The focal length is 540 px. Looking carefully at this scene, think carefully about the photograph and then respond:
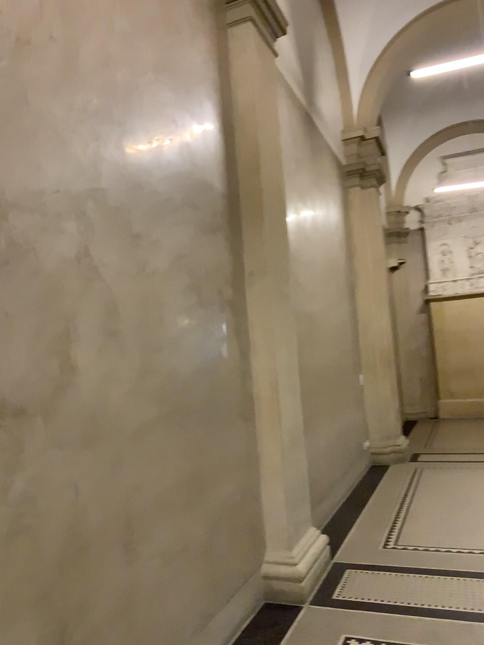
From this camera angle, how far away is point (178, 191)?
294cm

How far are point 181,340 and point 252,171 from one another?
5.00 feet

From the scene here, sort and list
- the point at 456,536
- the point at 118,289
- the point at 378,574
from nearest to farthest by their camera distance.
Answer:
the point at 118,289 < the point at 378,574 < the point at 456,536

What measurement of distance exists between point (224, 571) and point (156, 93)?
8.62 ft

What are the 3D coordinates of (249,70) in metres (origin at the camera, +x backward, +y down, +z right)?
(-3.80, -1.77, 0.05)

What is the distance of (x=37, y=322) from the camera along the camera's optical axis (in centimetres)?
186

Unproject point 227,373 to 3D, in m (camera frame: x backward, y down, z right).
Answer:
(-3.33, 0.32, -0.10)

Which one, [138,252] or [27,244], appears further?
[138,252]

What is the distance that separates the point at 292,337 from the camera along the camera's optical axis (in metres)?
3.91

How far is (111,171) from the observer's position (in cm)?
236

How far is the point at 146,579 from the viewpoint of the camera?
7.60 feet

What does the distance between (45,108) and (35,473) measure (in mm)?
1317

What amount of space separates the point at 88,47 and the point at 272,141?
1798 mm

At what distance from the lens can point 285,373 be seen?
12.4ft

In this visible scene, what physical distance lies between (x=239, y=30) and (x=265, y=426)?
109 inches

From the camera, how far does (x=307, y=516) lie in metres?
3.81

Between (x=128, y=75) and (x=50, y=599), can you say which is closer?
(x=50, y=599)

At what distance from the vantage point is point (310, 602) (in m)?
3.31

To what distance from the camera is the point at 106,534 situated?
6.86ft

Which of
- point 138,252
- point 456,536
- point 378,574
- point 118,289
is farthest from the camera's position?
point 456,536

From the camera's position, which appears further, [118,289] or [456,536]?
[456,536]

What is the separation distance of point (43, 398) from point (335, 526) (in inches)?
138

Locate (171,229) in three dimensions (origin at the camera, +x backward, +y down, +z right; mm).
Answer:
(-2820, -479, -375)
